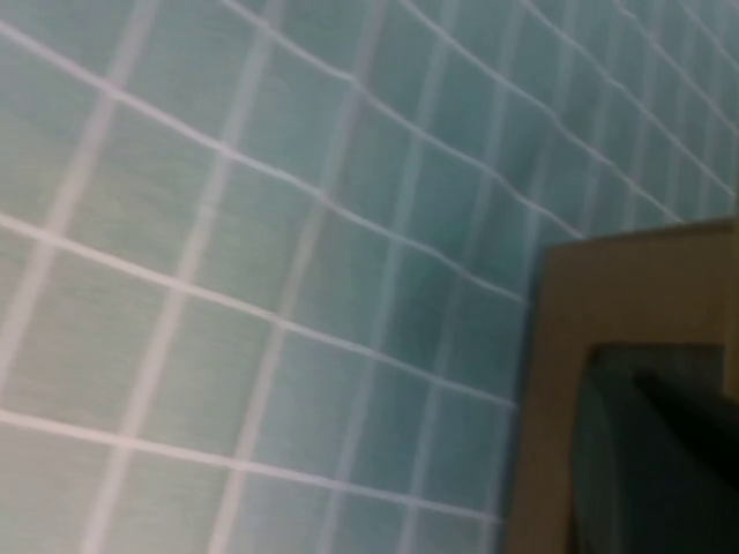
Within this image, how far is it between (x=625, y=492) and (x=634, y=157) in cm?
34.6

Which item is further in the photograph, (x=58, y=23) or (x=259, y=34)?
(x=259, y=34)

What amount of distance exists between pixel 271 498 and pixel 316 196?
10.8 centimetres

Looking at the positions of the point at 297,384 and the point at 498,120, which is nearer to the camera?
the point at 297,384

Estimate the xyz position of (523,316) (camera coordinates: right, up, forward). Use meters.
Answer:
(0.077, -0.015, 0.331)

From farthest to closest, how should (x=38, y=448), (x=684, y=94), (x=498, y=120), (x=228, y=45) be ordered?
(x=684, y=94)
(x=498, y=120)
(x=228, y=45)
(x=38, y=448)

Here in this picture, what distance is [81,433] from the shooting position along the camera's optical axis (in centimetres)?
19.6

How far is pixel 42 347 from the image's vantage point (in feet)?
0.628

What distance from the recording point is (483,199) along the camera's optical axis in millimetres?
314

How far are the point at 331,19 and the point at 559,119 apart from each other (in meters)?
0.139

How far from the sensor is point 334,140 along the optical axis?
0.866ft

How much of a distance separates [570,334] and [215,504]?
0.175 metres

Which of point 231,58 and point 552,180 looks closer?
point 231,58

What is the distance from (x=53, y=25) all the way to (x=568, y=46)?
0.254 metres

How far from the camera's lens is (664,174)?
1.365ft

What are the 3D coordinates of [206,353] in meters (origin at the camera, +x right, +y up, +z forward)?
(-0.049, -0.022, 0.224)

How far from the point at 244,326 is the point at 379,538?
0.323 ft

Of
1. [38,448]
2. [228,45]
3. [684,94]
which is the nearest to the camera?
[38,448]

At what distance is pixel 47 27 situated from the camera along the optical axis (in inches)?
7.98

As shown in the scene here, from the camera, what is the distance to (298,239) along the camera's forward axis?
251 millimetres

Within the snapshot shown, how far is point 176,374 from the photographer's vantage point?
0.216 meters

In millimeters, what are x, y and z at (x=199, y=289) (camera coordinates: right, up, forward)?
(-52, -1, 224)

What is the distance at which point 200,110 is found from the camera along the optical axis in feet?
0.761
